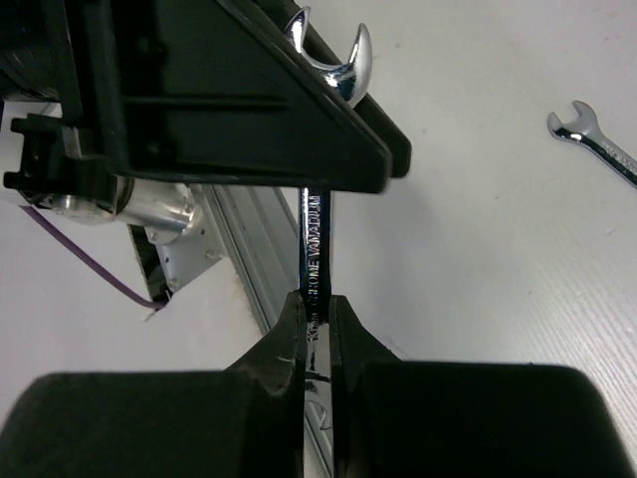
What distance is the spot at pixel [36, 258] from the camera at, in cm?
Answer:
59.6 cm.
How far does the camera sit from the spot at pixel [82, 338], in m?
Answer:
0.513 m.
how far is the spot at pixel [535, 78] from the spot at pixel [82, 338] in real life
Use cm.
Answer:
58.9 cm.
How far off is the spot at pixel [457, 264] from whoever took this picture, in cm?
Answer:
31.2 cm.
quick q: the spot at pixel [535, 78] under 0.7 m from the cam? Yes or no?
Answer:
Yes.
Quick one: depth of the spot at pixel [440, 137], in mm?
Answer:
335 mm.
